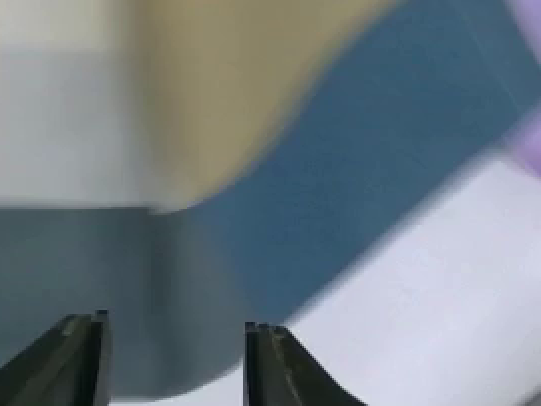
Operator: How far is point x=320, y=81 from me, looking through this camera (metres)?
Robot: I'd say 0.356 m.
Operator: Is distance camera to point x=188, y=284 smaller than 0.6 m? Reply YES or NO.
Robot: YES
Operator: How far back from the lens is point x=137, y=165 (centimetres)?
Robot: Somewhere near 32.0 cm.
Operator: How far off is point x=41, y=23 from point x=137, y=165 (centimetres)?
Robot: About 6.8 cm, straight-line.
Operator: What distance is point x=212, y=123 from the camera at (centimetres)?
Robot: 33.3 cm, roughly.
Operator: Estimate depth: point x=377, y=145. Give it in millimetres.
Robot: Maybe 383 mm.
